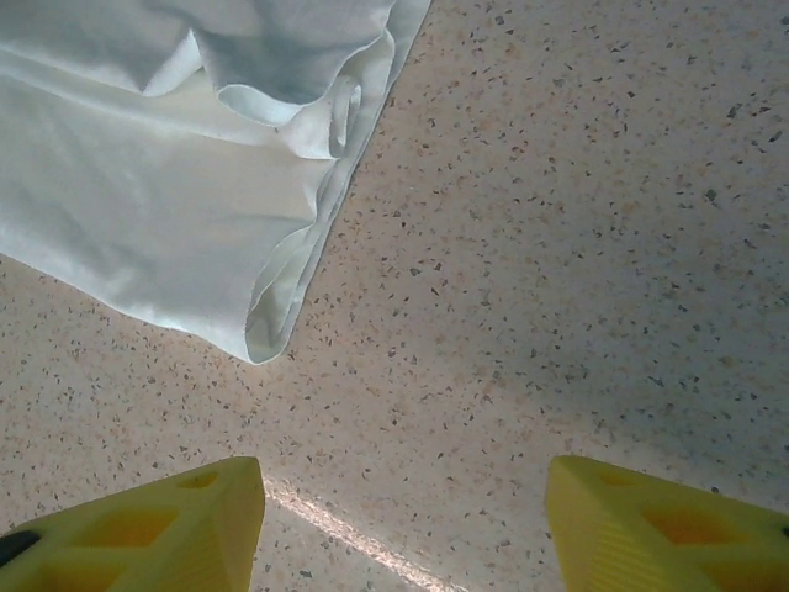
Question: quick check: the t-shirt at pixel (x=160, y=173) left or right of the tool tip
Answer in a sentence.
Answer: To center on the t-shirt at pixel (x=160, y=173), the arm must translate left.

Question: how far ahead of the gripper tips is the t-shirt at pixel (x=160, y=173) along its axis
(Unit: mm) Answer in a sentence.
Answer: To be level with the t-shirt at pixel (x=160, y=173), the gripper must still advance 182 millimeters.

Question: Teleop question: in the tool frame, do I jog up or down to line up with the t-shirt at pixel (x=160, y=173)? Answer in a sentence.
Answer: In the end effector's frame, pointing straight at the t-shirt at pixel (x=160, y=173) requires the gripper to move up.

